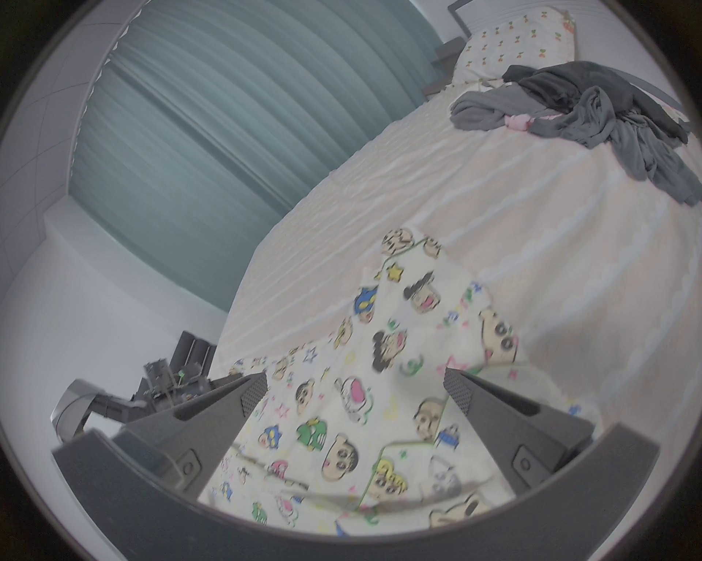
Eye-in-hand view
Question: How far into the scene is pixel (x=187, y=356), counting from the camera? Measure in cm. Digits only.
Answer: 153.1

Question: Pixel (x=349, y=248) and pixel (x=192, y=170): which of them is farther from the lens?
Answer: pixel (x=192, y=170)

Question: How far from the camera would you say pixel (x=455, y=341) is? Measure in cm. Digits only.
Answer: 16.2

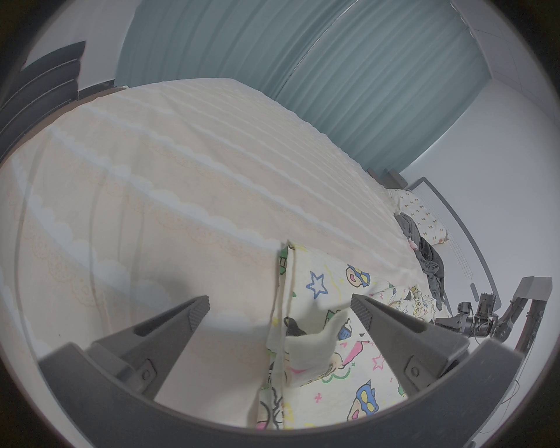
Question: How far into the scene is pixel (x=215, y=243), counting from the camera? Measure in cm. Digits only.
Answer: 12.2

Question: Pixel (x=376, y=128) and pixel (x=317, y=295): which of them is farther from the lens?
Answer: pixel (x=376, y=128)

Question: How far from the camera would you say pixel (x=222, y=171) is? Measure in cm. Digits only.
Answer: 17.9

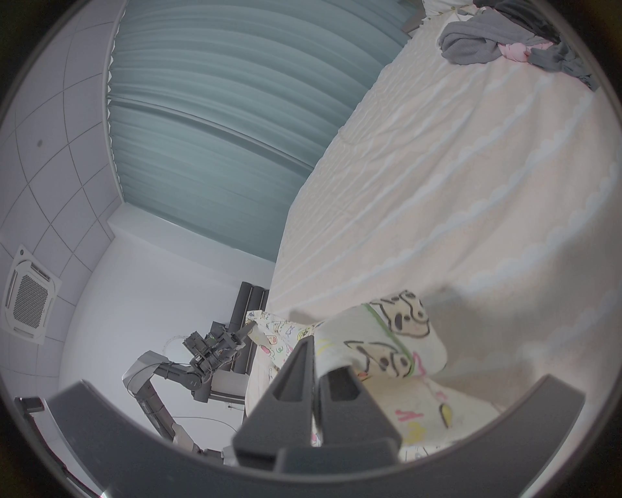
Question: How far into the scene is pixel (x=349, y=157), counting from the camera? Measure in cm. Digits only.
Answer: 56.1

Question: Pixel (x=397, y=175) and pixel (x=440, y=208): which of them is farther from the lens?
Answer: pixel (x=397, y=175)

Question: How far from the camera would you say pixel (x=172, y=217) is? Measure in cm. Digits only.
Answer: 196.9

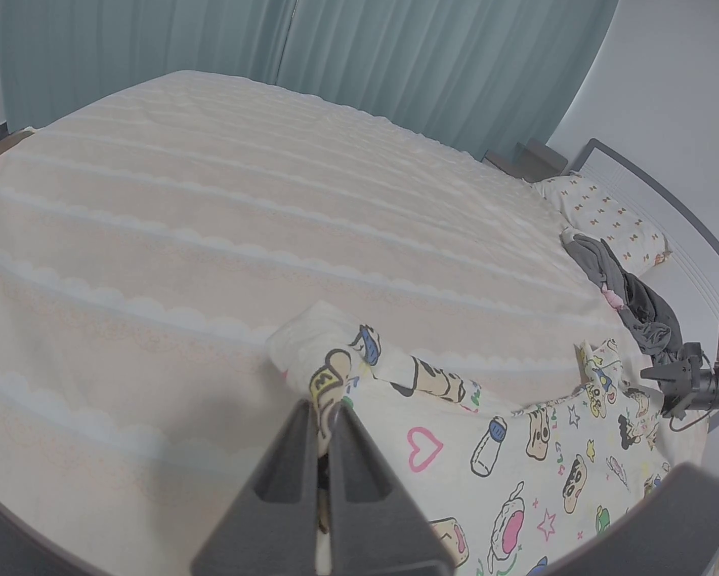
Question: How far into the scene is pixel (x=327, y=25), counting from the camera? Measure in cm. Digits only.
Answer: 77.9

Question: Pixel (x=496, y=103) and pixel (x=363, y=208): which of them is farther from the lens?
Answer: pixel (x=496, y=103)

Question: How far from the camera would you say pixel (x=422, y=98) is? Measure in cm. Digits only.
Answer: 110.8

